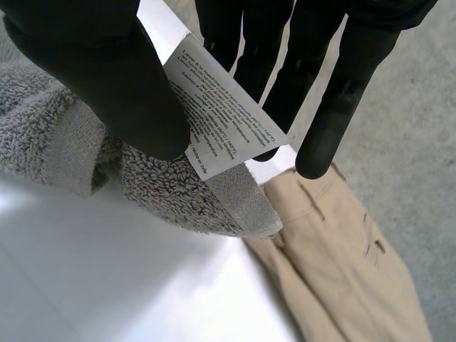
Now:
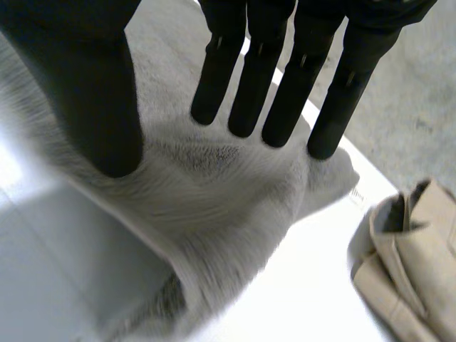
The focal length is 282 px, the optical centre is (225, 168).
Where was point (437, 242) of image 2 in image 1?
[292, 184]
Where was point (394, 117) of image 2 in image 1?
[310, 106]
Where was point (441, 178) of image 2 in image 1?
[346, 160]
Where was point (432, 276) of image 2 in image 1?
[286, 209]
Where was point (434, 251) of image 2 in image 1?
[289, 190]
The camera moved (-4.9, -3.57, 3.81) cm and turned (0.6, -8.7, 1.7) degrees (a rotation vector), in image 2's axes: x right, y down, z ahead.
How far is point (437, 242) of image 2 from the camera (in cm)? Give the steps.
Match in image 1: (292, 184)
Lens distortion: small
Corrected for the turn = (292, 184) rotated by (-0.6, 8.7, -1.7) degrees = (340, 185)
Disparity in x = 340 - 437 = -97 px
Pixels from centre = 340 - 225 = 115 px
Depth = (focal length × move right - pixels from centre × move ahead) / disparity = (282 × (-4.9) - 115 × 3.81) / (-97) = (-1381.8 - 438.15) / (-97) = -1819.95 / (-97) = 18.8 cm
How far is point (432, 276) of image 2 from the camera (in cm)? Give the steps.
Match in image 1: (286, 209)
Lens distortion: small
Corrected for the turn = (286, 209) rotated by (-0.6, 8.7, -1.7) degrees = (334, 211)
Disparity in x = 334 - 432 = -98 px
Pixels from centre = 334 - 225 = 109 px
Depth = (focal length × move right - pixels from centre × move ahead) / disparity = (282 × (-4.9) - 109 × 3.81) / (-98) = (-1381.8 - 415.29) / (-98) = -1797.09 / (-98) = 18.3 cm
